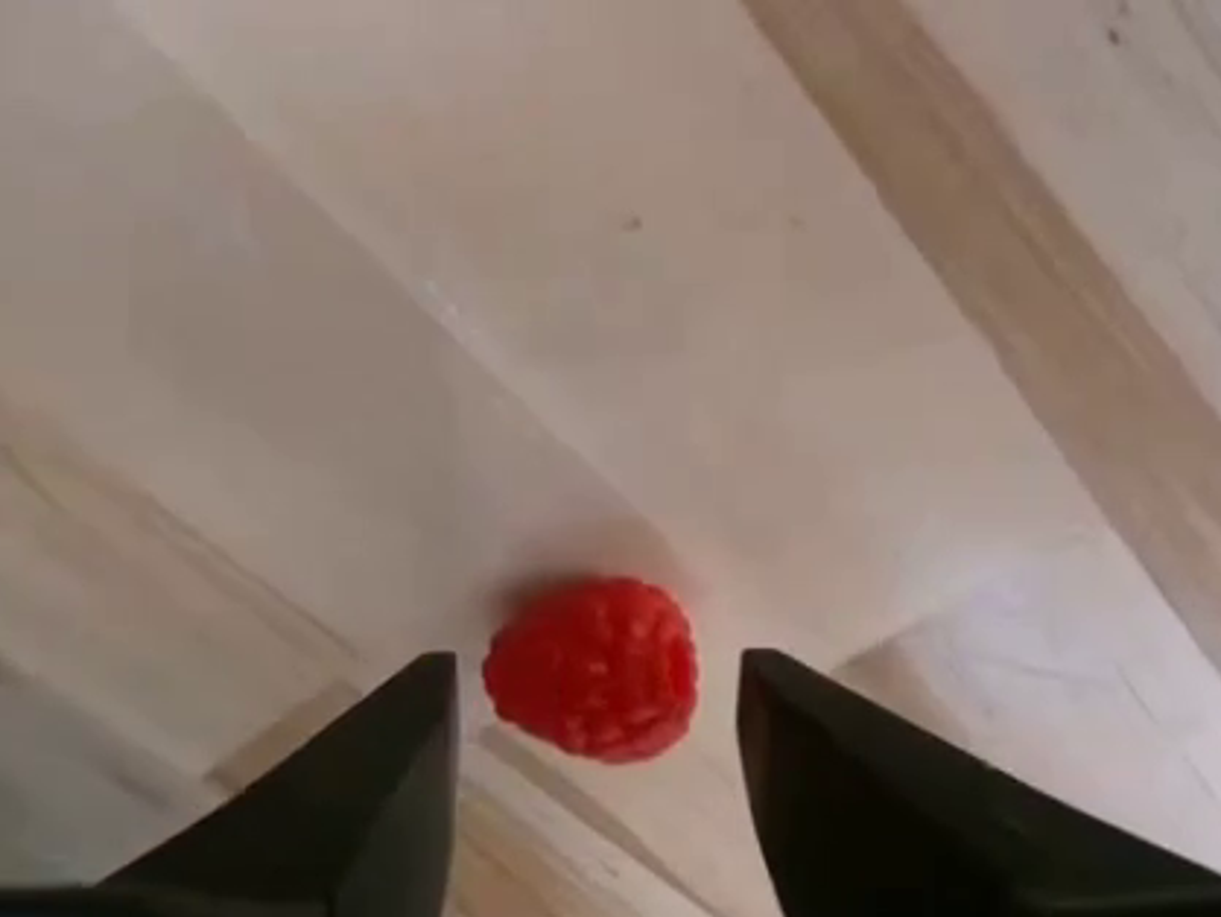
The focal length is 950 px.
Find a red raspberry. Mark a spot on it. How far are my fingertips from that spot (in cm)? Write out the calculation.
Where the fingertips would meet: at (610, 689), depth: about 10.9 cm
Red raspberry: at (594, 670), depth: about 11.6 cm
Forward = object depth - fingertip depth = 11.6 - 10.9 = 0.7 cm
Right of the fingertips: about -0.1 cm
Down from the fingertips: about -0.1 cm
Total distance = sqrt(forward^2 + right^2 + down^2) = sqrt(0.7^2 + (-0.1)^2 + (-0.1)^2) = 0.7 cm
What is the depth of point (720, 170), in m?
0.09
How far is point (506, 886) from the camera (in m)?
0.17
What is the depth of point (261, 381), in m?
0.11
